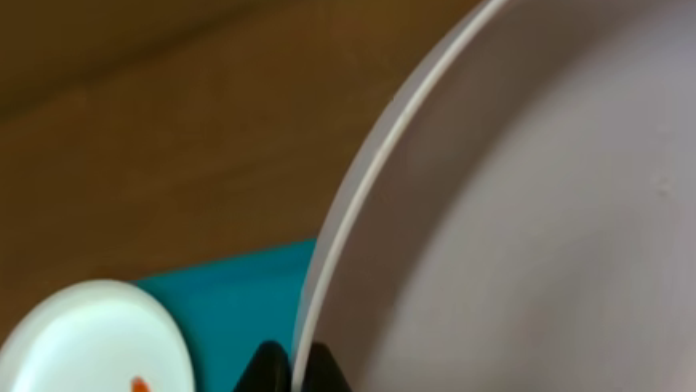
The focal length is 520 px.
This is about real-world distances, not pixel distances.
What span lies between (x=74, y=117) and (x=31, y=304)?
0.649 feet

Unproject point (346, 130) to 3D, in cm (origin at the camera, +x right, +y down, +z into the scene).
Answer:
(-0.2, -5.1, 40.7)

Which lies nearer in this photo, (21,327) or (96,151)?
(21,327)

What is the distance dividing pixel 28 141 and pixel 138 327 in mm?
282

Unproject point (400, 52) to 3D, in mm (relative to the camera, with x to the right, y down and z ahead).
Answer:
(41, -115, 417)

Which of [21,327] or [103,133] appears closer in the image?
[21,327]

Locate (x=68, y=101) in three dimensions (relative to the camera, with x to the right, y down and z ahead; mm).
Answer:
(-306, -103, 535)

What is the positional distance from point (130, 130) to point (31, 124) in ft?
0.500

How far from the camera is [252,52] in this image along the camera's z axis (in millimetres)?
471

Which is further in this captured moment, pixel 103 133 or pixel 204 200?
pixel 103 133

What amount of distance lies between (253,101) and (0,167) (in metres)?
0.315

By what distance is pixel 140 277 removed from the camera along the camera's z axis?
1.379 feet

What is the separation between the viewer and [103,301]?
411mm

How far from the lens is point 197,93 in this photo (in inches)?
18.72

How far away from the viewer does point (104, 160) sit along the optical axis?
1.588 feet

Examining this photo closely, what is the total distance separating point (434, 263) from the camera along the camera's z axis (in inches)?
3.96

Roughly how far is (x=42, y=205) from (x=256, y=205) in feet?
0.807

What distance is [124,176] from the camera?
18.43 inches

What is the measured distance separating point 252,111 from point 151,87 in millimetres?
129

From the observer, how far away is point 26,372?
0.416m

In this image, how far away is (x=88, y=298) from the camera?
1.362 ft
